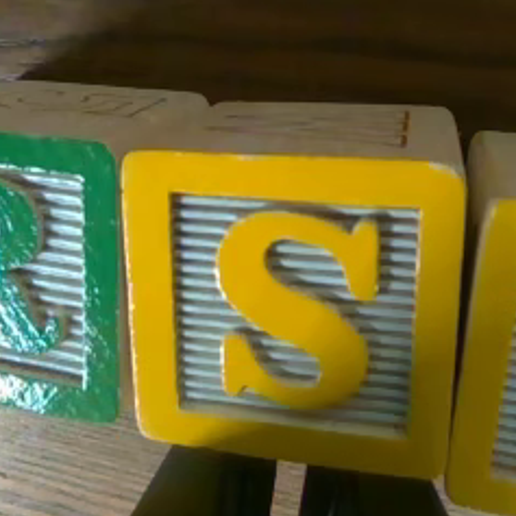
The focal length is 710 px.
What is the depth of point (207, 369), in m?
0.07
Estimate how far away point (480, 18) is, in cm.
8.3
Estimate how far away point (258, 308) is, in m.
0.06
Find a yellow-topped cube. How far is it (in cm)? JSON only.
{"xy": [295, 201], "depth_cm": 6.1}
